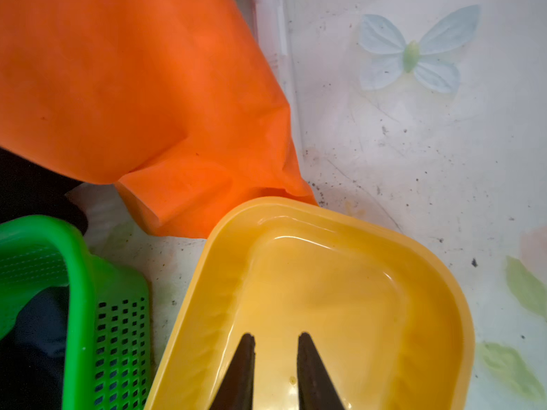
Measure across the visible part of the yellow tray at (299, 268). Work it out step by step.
Physical size ≈ 16.7 cm
Opposite edges: (183, 303), (466, 303)
Size in pixels = 466 - 183 = 283 px
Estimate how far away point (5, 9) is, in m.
0.069
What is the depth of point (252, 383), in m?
0.067
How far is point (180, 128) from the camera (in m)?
0.152
